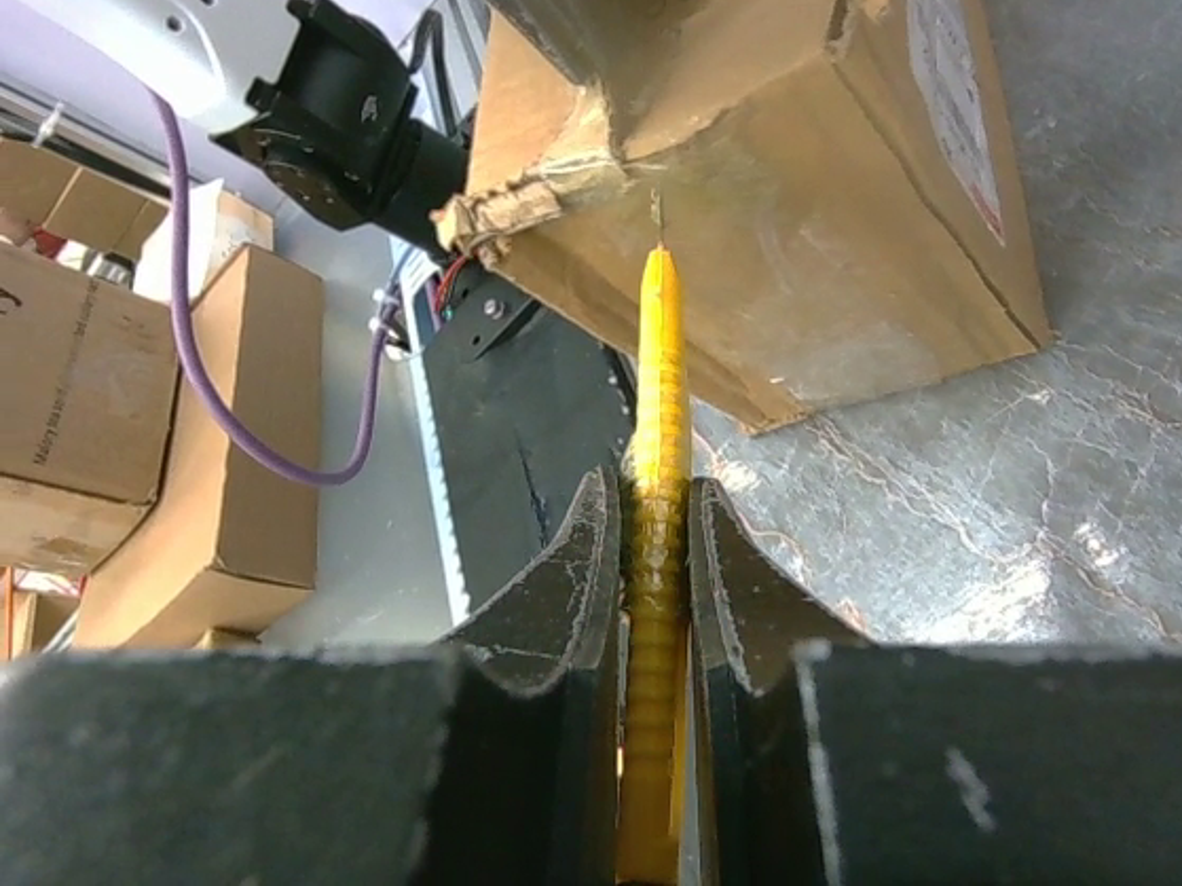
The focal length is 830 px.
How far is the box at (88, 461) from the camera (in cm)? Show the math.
Actual span: about 19.4 cm
Edges: (88, 278), (88, 569)
Apparent span = 569 - 278 = 291 px
Distance from the camera = focal length * actual span / apparent span = 830 * 19.4 / 291 = 55.3 cm
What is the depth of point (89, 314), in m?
0.54
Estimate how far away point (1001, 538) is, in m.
0.23
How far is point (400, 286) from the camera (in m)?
0.55
